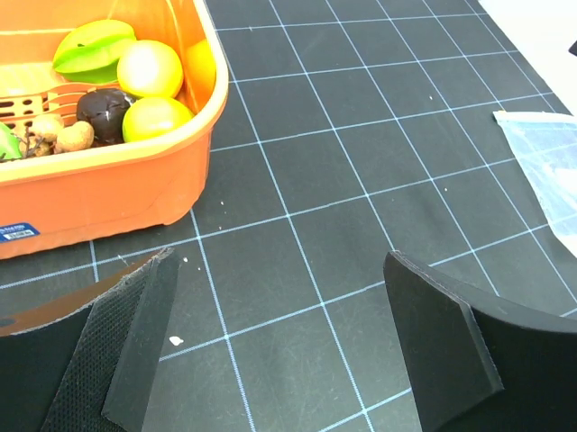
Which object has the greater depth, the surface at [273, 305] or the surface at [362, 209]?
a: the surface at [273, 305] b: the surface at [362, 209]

b

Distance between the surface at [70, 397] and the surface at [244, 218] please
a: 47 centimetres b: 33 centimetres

b

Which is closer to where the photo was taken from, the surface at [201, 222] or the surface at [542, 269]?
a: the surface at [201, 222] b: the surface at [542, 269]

a

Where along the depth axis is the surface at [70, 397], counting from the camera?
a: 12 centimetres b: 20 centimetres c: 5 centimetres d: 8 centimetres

d

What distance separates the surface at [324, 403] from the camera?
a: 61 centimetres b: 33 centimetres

b

